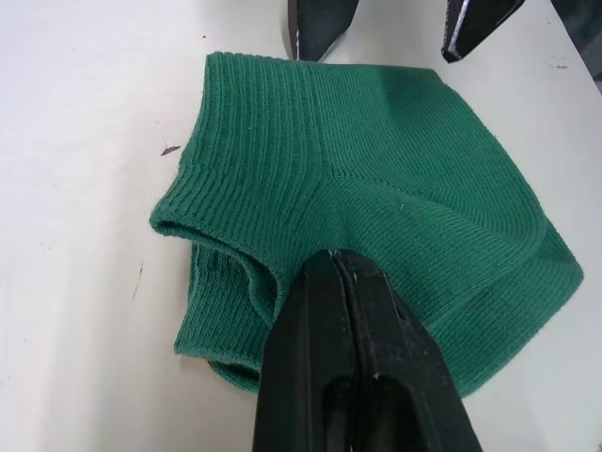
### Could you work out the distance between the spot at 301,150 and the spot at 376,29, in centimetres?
~10.7 centimetres

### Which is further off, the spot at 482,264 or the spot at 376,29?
the spot at 376,29

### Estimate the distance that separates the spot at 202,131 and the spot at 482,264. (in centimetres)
~7.9 centimetres

